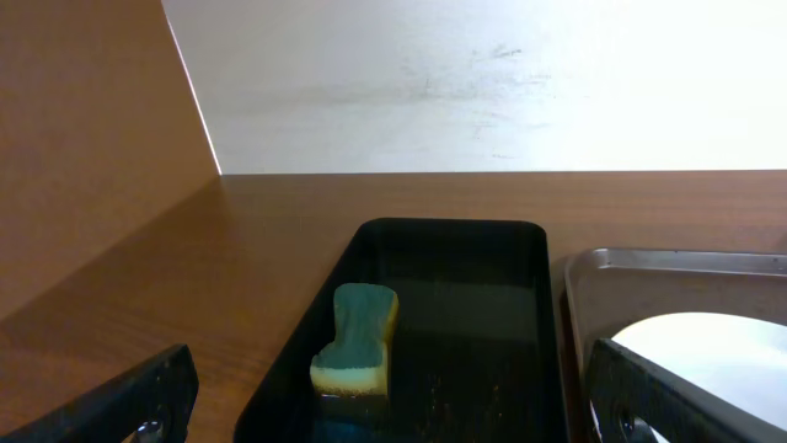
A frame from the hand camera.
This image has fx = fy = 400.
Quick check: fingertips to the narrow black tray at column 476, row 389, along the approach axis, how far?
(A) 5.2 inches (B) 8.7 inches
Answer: A
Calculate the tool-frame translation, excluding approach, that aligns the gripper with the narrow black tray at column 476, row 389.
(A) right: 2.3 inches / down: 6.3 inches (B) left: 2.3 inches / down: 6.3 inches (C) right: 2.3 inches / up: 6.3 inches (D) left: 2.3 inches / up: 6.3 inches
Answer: A
